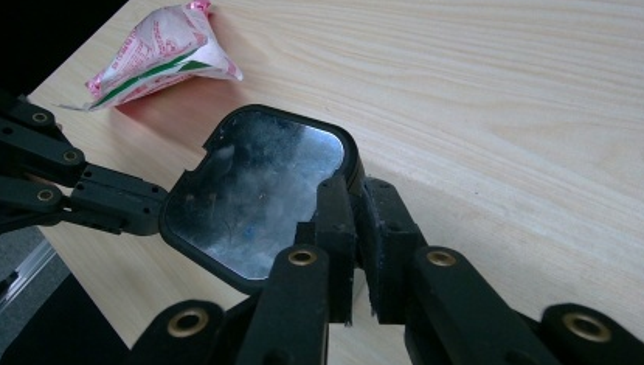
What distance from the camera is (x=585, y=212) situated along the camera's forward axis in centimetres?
17.5

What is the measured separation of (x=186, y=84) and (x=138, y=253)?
17.0 centimetres

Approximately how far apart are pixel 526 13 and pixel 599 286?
0.197m

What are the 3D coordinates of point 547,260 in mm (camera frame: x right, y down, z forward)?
(115, 40, 170)

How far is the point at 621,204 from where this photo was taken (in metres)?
0.172

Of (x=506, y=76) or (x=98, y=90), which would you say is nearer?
(x=506, y=76)

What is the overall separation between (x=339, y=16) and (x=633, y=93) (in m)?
0.226

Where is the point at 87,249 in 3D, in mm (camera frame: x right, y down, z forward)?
(-188, 54, 270)

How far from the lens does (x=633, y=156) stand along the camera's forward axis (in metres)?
0.180

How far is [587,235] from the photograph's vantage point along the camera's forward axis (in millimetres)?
170

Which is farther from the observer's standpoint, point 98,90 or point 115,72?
point 98,90

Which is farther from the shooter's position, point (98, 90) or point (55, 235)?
point (98, 90)

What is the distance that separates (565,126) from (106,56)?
0.473 metres

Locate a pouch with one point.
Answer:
(157,50)

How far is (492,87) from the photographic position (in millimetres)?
227

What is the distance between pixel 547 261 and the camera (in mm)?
170

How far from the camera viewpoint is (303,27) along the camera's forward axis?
319 millimetres

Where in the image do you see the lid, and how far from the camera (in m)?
(253, 193), 0.134 m

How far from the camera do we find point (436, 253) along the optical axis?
7.2cm
